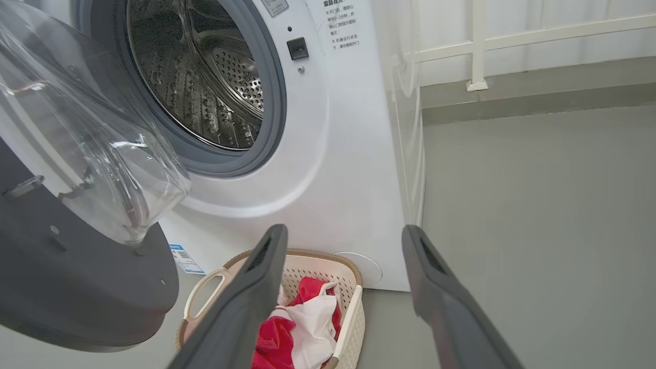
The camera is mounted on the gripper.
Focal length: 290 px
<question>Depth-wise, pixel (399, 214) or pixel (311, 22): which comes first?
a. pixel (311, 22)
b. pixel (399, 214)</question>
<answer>a. pixel (311, 22)</answer>
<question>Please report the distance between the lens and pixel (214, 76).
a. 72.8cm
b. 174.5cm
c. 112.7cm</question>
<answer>a. 72.8cm</answer>
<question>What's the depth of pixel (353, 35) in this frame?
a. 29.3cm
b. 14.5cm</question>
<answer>a. 29.3cm</answer>
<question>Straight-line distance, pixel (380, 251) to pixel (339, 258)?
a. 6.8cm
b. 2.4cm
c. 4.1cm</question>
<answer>a. 6.8cm</answer>
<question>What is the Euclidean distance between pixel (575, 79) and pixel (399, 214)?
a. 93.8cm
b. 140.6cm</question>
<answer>a. 93.8cm</answer>
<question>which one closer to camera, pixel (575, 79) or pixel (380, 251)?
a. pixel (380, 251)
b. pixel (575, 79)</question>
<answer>a. pixel (380, 251)</answer>
